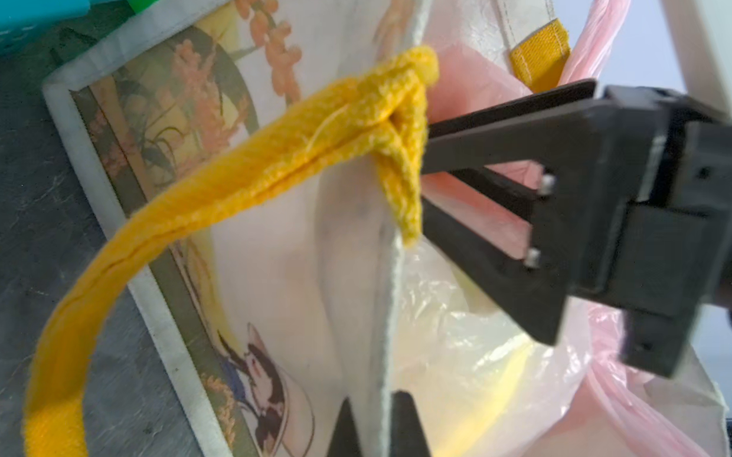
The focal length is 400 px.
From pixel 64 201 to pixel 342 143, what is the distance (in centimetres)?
21.7

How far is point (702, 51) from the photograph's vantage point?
10.6 centimetres

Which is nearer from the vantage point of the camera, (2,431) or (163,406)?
(2,431)

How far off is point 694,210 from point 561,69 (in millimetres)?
161

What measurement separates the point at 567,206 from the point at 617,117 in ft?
0.08

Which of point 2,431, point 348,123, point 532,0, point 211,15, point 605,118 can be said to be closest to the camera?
point 348,123

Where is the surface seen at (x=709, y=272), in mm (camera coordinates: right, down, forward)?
(83, 10, 97)

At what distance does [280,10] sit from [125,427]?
0.21 m

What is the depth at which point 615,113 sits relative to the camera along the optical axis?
95 millimetres

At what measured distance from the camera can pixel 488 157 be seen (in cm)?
11.8

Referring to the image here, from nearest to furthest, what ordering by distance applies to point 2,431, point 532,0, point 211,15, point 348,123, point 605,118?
1. point 348,123
2. point 605,118
3. point 211,15
4. point 2,431
5. point 532,0

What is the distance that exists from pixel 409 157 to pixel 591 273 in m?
0.07

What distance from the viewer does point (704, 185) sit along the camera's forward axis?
9.1 cm

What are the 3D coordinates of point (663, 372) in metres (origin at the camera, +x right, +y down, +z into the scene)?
(0.080, 0.036, 0.110)

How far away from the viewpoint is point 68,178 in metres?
0.22

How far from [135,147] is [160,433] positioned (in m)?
0.14

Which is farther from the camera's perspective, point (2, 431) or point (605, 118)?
point (2, 431)

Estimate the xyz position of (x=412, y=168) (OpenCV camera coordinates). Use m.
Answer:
(0.009, -0.011, 0.072)

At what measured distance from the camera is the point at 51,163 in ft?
0.71

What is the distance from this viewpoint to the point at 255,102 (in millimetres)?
138

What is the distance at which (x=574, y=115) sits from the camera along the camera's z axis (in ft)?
0.33

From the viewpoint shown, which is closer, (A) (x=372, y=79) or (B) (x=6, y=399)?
(A) (x=372, y=79)

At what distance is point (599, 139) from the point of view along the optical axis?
0.10 metres
